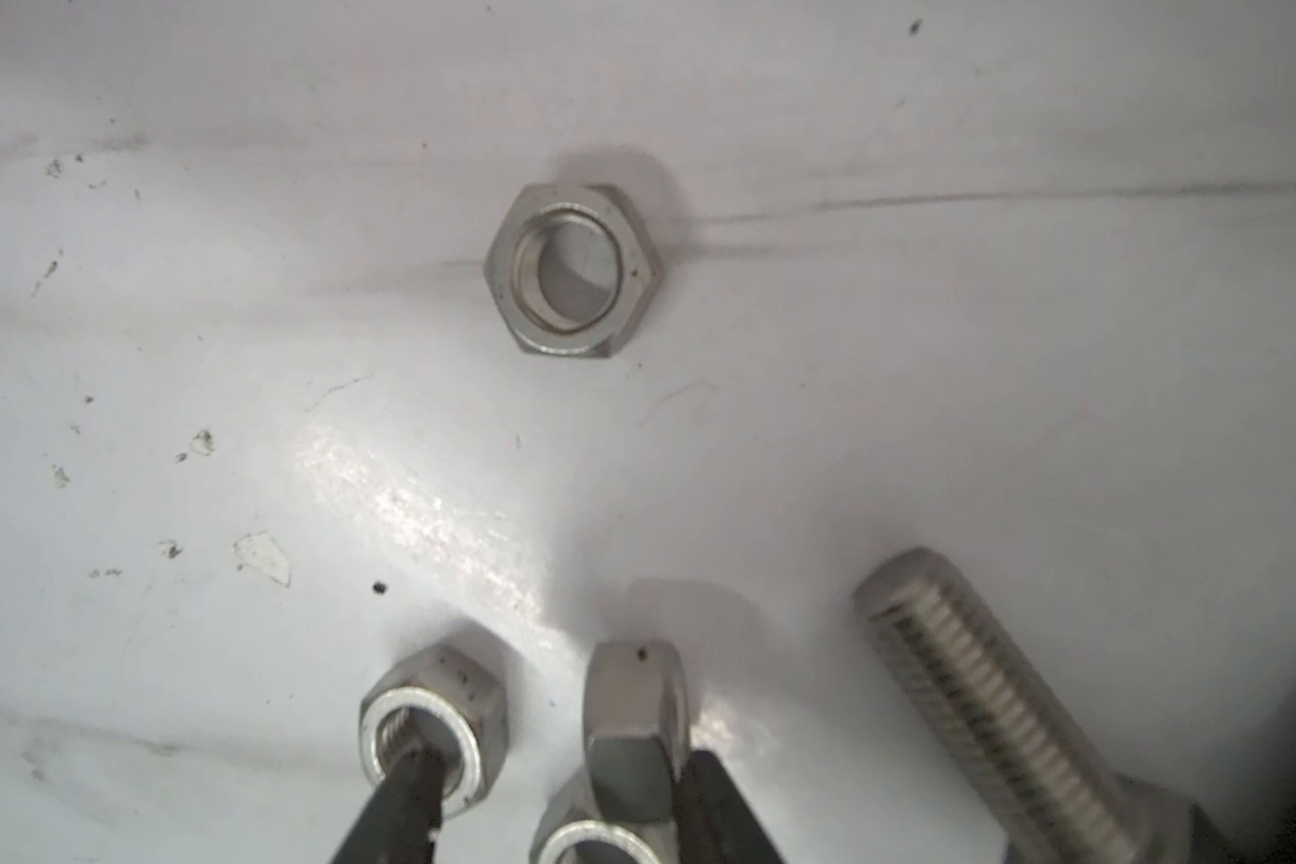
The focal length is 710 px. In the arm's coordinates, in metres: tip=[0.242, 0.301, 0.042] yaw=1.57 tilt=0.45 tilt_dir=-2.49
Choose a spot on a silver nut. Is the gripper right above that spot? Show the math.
Silver nut: pixel (571, 266)
Going straight down, the gripper lands at: (566, 743)
Offset right in the picture ≈ -0.003 m
Offset up in the picture ≈ 0.066 m
Picture right, in the arm's axes = (cos(yaw), sin(yaw)) = (cos(1.57), sin(1.57)) = (0.001, 1.000)
Picture up, in the arm's axes = (-sin(yaw), cos(yaw)) = (-1.000, 0.001)
Move = offset right × picture right + offset up × picture up = -0.003 × (0.001, 1.000) + 0.066 × (-1.000, 0.001) = (-0.066, -0.003) m
Goal = tip + move = (0.242, 0.301) + (-0.066, -0.003) = (0.176, 0.298) m
Length of the move = √((-0.066)² + (-0.003)²) = 0.066 m
Lined up (within 0.02 m)? 0.066 ≥ 0.02, so no
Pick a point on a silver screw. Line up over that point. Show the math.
Silver screw: pixel (1055, 797)
Going straight down, the gripper lands at: (566, 743)
Offset right in the picture ≈ 0.064 m
Offset up in the picture ≈ 0.003 m
Picture right, in the arm's axes = (cos(yaw), sin(yaw)) = (cos(1.57), sin(1.57)) = (0.001, 1.000)
Picture up, in the arm's axes = (-sin(yaw), cos(yaw)) = (-1.000, 0.001)
Move = offset right × picture right + offset up × picture up = 0.064 × (0.001, 1.000) + 0.003 × (-1.000, 0.001) = (-0.003, 0.064) m
Goal = tip + move = (0.242, 0.301) + (-0.003, 0.064) = (0.239, 0.365) m
Length of the move = √((-0.003)² + 0.064²) = 0.064 m
Already lined up (within 0.02 m)? 0.064 ≥ 0.02, so no
